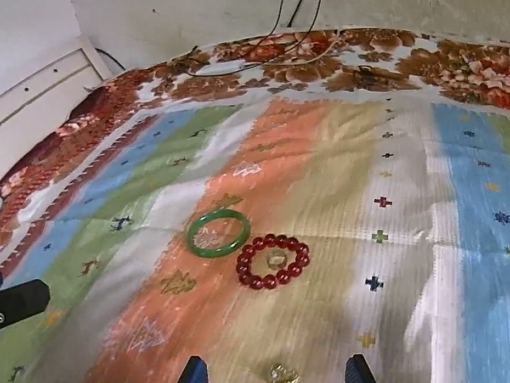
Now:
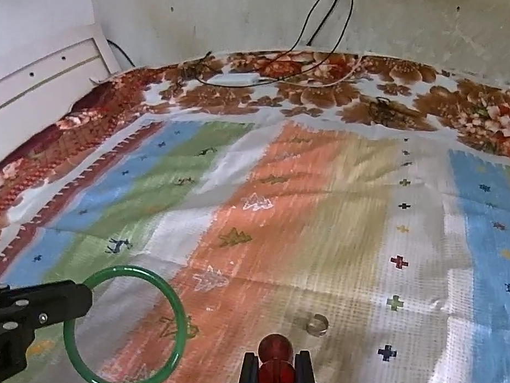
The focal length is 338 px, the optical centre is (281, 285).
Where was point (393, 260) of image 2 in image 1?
[376, 201]
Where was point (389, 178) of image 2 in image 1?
[372, 133]
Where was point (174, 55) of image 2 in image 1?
[163, 54]
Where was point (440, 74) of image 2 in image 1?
[419, 37]
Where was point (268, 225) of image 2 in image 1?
[258, 186]
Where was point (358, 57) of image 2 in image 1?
[338, 32]
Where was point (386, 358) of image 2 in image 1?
[373, 288]
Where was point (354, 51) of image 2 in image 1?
[333, 27]
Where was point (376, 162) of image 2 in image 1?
[360, 121]
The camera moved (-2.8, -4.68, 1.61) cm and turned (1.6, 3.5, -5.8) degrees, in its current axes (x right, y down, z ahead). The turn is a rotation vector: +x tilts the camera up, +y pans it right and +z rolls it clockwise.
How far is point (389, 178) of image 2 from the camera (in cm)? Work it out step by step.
Same point in image 1: (372, 133)
Lens distortion: too large to triangulate
Depth ~ 46.9 cm
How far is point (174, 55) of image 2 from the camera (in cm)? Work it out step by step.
Same point in image 1: (163, 54)
Lens distortion: too large to triangulate
Depth ~ 92.9 cm
